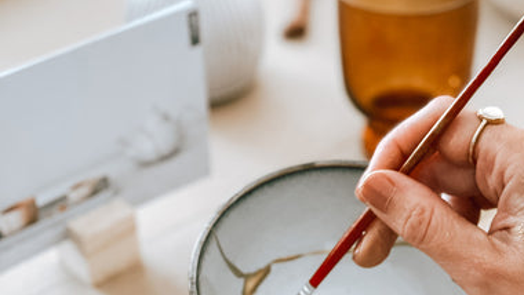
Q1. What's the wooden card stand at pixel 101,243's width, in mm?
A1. 41 mm

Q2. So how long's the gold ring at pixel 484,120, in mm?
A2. 24 mm

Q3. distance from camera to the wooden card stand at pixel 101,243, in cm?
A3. 63.2 cm

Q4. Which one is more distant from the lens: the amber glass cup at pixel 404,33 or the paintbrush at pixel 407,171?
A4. the amber glass cup

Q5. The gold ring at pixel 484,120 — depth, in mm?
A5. 521 mm

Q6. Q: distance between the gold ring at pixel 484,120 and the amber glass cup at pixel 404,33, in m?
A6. 0.168 m

